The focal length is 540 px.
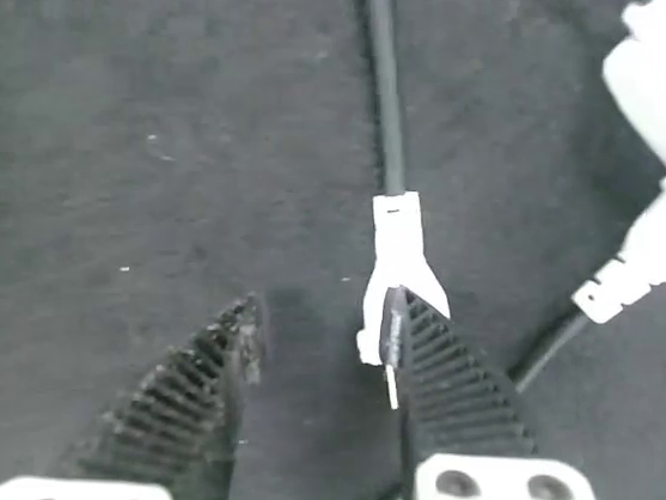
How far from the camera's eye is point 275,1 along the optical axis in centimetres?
10.9

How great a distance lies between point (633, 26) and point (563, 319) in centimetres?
7.1

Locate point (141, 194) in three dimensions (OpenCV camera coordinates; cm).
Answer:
(-4.1, -1.2, 11.6)

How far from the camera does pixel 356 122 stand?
11.9 centimetres

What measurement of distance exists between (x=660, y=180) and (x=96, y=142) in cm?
13.2

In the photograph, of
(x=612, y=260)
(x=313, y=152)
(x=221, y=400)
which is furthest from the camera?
(x=612, y=260)

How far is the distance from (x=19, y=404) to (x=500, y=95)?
0.433 feet

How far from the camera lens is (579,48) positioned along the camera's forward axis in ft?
0.40

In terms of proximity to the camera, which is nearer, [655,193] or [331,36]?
[331,36]

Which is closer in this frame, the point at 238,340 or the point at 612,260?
the point at 238,340

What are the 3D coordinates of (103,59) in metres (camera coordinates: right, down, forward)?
(-0.046, -0.038, 0.107)

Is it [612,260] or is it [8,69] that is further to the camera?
[612,260]

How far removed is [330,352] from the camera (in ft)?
0.45

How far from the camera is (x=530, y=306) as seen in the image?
0.14 m

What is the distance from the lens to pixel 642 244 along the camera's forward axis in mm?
129

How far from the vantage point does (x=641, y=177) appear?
135 millimetres

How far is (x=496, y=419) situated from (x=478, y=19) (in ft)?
0.27

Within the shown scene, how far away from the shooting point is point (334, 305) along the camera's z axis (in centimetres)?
13.2

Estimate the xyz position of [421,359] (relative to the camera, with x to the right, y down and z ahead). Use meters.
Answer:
(0.017, 0.021, 0.103)

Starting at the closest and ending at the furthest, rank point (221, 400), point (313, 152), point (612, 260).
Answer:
1. point (221, 400)
2. point (313, 152)
3. point (612, 260)

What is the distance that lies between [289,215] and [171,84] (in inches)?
1.48

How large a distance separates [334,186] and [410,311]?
0.107 feet

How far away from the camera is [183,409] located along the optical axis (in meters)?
0.09
